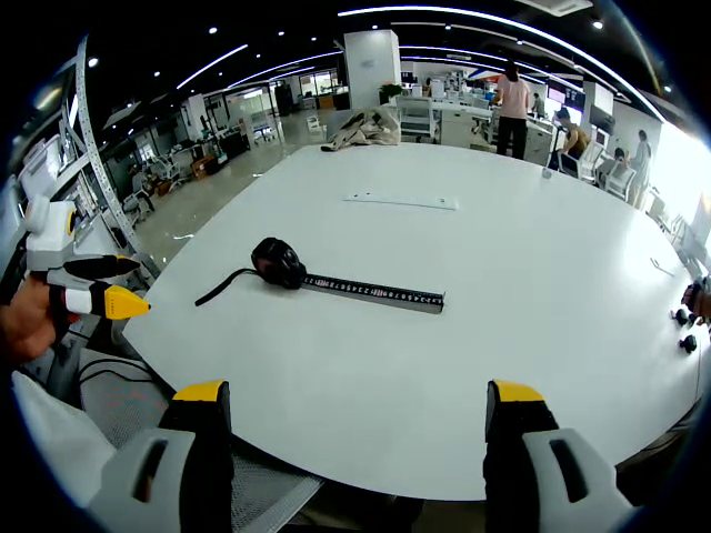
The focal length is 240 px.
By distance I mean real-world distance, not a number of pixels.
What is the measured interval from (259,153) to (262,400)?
191.10 inches

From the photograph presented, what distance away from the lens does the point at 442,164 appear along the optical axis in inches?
29.85

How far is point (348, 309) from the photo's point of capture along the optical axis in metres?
0.368

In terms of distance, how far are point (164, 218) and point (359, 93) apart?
190.97 inches

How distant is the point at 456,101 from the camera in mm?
3646

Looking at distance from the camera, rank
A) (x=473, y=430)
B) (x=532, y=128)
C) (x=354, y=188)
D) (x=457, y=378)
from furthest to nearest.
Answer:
(x=532, y=128) > (x=354, y=188) > (x=457, y=378) > (x=473, y=430)

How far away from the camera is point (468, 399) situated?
0.248m

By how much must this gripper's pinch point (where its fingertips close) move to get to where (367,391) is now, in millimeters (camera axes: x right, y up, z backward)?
(5, -88, -149)

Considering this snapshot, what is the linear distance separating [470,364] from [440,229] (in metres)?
0.306

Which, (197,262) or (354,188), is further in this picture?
(354,188)

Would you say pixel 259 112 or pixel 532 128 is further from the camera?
pixel 259 112

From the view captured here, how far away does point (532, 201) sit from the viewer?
0.562 m

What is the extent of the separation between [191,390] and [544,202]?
87.9cm

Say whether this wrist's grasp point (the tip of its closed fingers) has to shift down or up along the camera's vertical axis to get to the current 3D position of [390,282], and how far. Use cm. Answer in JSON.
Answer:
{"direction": "up", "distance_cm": 4.9}

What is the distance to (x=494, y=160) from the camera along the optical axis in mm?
809

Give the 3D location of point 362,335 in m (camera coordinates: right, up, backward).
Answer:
(0.004, -0.088, -0.333)

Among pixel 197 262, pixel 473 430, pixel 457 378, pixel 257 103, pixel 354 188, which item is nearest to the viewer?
pixel 473 430

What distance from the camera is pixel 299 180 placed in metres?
0.754

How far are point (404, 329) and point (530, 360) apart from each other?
206 millimetres

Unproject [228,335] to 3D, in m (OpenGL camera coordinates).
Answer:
(-0.225, -0.105, -0.348)

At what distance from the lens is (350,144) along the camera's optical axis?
997mm

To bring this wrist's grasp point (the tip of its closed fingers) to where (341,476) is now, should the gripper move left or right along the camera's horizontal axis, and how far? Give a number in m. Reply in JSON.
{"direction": "left", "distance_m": 0.025}

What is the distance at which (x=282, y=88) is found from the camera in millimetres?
4624

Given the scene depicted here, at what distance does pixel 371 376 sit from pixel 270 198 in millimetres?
628

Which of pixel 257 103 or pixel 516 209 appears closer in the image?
pixel 516 209

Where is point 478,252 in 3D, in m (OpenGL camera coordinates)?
(0.237, 0.045, -0.427)

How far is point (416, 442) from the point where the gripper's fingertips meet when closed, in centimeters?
17.8
